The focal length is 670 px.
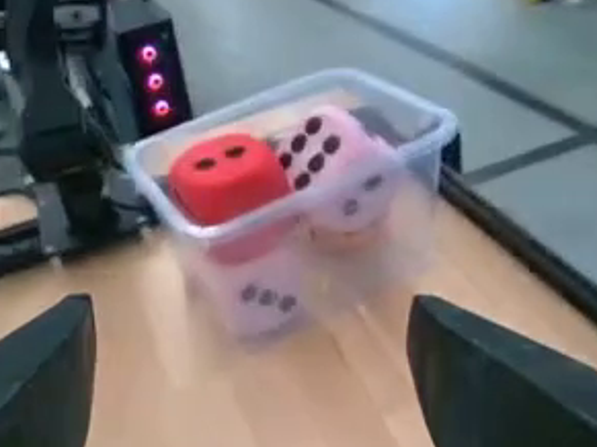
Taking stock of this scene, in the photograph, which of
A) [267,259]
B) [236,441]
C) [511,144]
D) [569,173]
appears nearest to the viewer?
[236,441]

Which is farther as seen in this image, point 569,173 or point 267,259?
point 569,173

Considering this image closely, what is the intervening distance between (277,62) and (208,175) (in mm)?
2852

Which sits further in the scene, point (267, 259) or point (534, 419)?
point (267, 259)

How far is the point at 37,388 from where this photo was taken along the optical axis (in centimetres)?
7.3

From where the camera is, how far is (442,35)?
3.27 meters

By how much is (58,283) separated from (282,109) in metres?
0.30

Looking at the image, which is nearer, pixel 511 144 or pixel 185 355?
pixel 185 355

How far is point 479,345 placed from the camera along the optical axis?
8.9cm

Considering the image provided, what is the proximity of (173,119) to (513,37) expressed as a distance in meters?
1.58

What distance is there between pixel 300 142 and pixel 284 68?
8.989 feet

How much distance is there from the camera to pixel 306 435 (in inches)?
20.13

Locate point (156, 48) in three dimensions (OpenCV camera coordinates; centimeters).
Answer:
(-55.9, -69.2, 255.7)

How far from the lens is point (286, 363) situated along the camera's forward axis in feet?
1.88

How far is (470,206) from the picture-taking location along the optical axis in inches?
27.78

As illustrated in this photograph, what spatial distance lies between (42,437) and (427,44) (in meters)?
3.32

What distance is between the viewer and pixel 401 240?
2.010 ft

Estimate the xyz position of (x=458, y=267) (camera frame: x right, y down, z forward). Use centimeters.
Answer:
(14.5, 4.0, 64.8)

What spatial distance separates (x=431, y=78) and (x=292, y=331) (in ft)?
8.11

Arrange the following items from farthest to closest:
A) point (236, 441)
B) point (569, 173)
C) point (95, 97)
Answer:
point (569, 173), point (95, 97), point (236, 441)

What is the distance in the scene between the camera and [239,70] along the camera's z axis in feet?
10.74

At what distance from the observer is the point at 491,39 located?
3.15 m

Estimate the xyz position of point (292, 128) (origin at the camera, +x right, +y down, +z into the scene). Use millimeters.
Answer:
(-7, -82, 574)
